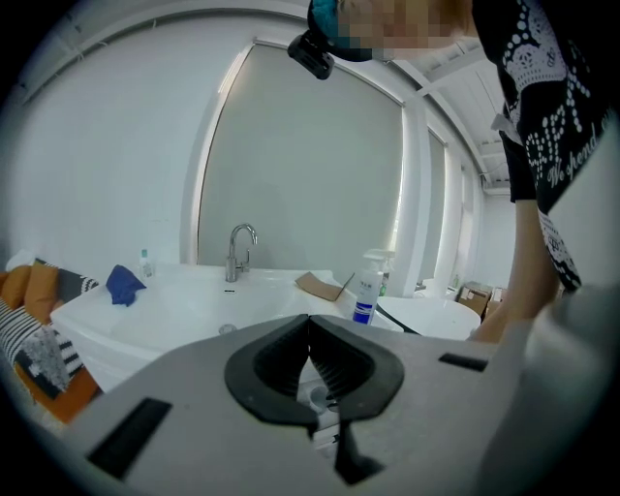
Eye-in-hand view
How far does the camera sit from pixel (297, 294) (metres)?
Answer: 0.539 metres
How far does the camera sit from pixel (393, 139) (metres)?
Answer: 0.963 metres
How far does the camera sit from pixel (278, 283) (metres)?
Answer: 0.624 metres
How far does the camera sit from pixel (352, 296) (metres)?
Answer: 0.496 metres
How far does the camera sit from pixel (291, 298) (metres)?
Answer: 0.514 metres
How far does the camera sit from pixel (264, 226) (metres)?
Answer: 0.820 metres
